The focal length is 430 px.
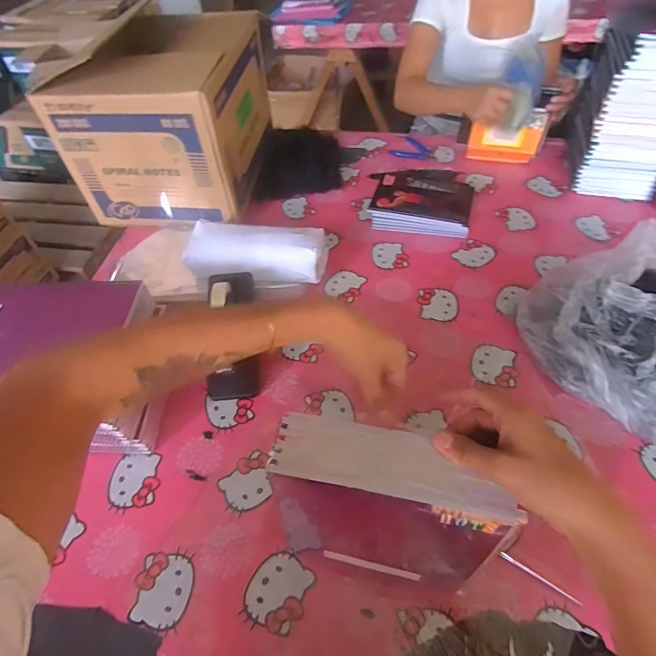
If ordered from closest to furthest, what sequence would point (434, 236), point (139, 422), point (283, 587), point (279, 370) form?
1. point (283, 587)
2. point (139, 422)
3. point (279, 370)
4. point (434, 236)

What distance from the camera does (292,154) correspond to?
1042 millimetres

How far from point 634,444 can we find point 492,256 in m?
0.412

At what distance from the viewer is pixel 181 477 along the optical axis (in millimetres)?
616

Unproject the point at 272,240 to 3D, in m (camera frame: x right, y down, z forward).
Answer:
(-0.100, -0.157, 0.759)

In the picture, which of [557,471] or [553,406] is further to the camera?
[553,406]

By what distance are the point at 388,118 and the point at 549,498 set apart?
225.6 cm

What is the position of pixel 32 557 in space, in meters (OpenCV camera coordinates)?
(-0.156, 0.121, 0.220)

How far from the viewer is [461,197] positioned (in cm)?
95.6

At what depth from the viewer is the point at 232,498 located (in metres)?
0.595

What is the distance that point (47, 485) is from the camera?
24.2 centimetres

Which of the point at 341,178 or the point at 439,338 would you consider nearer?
the point at 439,338

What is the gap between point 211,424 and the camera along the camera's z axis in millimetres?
663

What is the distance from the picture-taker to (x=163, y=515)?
582 millimetres

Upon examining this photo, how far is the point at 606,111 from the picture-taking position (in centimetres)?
86.3

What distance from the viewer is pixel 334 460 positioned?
0.375 meters

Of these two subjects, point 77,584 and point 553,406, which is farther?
point 553,406

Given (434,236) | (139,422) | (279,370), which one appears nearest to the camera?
(139,422)

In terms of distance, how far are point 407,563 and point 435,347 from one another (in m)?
0.343

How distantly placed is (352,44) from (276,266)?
1.660 meters

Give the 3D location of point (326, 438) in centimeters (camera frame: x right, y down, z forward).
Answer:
(-0.2, 9.9, 38.6)

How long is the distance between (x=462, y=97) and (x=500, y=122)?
12.2cm

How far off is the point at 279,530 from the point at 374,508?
12.9 centimetres
